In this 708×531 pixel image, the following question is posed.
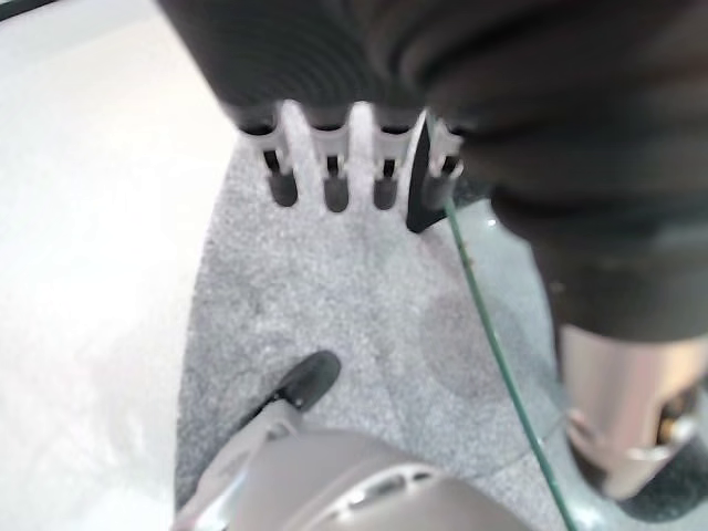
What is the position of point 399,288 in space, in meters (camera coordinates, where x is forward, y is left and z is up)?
(0.680, -0.077, -0.007)

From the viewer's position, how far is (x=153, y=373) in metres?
0.58

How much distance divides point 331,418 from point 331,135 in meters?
0.54

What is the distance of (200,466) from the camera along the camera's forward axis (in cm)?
54.1

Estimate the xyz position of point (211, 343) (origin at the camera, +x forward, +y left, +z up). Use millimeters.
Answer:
(602, 258, -102)

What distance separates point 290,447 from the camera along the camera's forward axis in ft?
0.53

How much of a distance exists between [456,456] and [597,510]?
0.38 m

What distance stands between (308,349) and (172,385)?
0.748ft

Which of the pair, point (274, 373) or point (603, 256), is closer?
point (603, 256)

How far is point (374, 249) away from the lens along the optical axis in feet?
2.29

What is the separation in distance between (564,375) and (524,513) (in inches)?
23.83

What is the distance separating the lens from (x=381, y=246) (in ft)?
2.31

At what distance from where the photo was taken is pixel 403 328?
0.66 m

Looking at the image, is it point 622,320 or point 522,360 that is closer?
point 622,320

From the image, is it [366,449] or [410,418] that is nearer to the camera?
[366,449]

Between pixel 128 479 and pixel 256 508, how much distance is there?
1.828ft

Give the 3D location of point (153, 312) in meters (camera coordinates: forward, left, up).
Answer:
(0.606, 0.362, -0.049)

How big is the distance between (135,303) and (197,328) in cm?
11.6

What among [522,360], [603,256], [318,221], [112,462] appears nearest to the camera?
[603,256]

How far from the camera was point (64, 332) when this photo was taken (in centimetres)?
57.9

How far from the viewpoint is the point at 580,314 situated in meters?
0.09

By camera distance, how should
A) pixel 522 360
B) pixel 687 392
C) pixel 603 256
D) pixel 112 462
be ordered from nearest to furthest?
1. pixel 603 256
2. pixel 687 392
3. pixel 522 360
4. pixel 112 462

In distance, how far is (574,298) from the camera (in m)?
0.09
